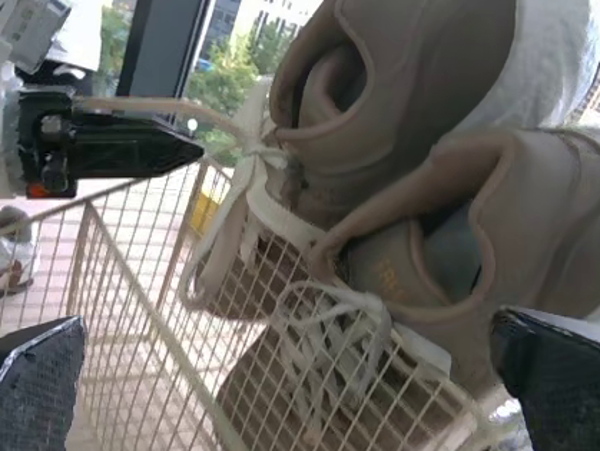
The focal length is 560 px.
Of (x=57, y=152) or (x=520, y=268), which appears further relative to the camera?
(x=57, y=152)

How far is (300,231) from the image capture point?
0.878 feet

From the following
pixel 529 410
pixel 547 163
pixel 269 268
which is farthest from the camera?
pixel 269 268

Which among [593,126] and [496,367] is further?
[593,126]

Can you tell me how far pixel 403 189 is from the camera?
0.23 metres

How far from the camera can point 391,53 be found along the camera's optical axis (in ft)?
0.78

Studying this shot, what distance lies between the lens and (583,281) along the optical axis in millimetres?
198

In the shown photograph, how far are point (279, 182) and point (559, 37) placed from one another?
0.431 feet

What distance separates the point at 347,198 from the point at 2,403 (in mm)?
216

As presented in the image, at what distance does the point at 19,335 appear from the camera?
0.08 metres

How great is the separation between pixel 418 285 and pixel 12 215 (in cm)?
34.2

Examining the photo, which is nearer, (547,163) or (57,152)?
(547,163)

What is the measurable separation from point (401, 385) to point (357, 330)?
2.9cm

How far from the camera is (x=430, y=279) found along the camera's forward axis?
217 mm

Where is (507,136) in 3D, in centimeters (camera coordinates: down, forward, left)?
(-2.9, 19.6, -6.8)

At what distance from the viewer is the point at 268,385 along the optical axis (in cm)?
28.3

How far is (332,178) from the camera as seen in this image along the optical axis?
0.27 metres

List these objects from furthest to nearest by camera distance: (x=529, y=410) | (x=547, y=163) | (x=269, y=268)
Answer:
(x=269, y=268)
(x=547, y=163)
(x=529, y=410)

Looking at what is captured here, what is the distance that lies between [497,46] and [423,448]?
0.17m

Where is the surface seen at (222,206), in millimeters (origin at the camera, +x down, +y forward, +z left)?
(-10, 298, 42)

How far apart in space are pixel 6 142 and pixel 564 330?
29.7 cm

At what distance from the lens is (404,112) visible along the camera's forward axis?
0.808ft

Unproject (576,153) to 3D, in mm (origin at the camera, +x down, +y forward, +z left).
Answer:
(-23, 196, -91)
